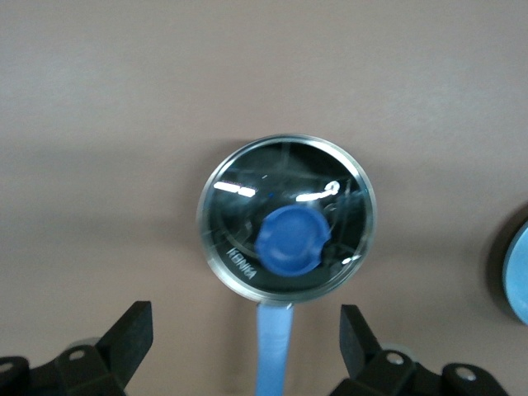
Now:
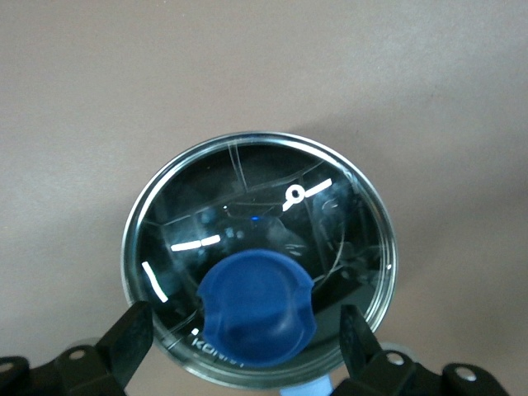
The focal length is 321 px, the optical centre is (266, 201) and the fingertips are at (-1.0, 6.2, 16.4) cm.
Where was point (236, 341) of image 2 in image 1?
[272, 253]
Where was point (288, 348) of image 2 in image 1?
[298, 268]
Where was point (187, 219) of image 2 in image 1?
[253, 174]
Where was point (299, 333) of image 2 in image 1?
[308, 262]
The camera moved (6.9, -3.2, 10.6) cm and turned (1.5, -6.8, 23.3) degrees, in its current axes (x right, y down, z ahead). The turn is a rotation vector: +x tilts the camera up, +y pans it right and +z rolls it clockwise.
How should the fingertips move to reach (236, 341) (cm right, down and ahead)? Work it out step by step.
Match in image 1: (272, 253)
Lens distortion: small
With the camera's turn undone = (272, 253) rotated by (-1.5, 6.8, -23.3) degrees = (332, 248)
Parallax in x = 332 − 236 = 96 px
Pixels from centre = 332 − 266 = 66 px
Depth = (focal length × move right − pixels from centre × move ahead) ÷ parallax = (321 × 6.9 − 66 × 10.6) ÷ 96 = (2214.9 − 699.6) ÷ 96 = 1515.3 ÷ 96 = 15.8 cm
Right of the camera = (x − centre x) × depth ÷ focal length = (236 − 266) × 15.8 ÷ 321 = -1.5 cm
Down from the camera = (y − centre y) × depth ÷ focal length = (341 − 201) × 15.8 ÷ 321 = 6.9 cm
Offset = (right, down, depth) − fingertips = (-1.5, 6.9, 15.8) − (-1.0, 6.2, 16.4) = (-0.5, 0.7, -0.6) cm
Is that point where the fingertips would close? yes
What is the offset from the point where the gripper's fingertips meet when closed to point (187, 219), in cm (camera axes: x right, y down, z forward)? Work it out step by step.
Match in image 1: (253, 174)
Lens distortion: small
With the camera's turn undone = (253, 174) rotated by (-1.5, 6.8, -23.3) degrees = (282, 182)
Parallax in x = 282 − 187 = 95 px
Pixels from centre = 282 − 266 = 16 px
Depth = (focal length × move right − pixels from centre × move ahead) ÷ parallax = (321 × 6.9 − 16 × 10.6) ÷ 95 = (2214.9 − 169.6) ÷ 95 = 2045.3 ÷ 95 = 21.5 cm
Right of the camera = (x − centre x) × depth ÷ focal length = (187 − 266) × 21.5 ÷ 321 = -5.3 cm
Down from the camera = (y − centre y) × depth ÷ focal length = (219 − 201) × 21.5 ÷ 321 = 1.2 cm
Offset = (right, down, depth) − fingertips = (-5.3, 1.2, 21.5) − (-1.0, 6.2, 16.4) = (-4.3, -5.0, 5.1) cm
Is that point where the fingertips would close? no
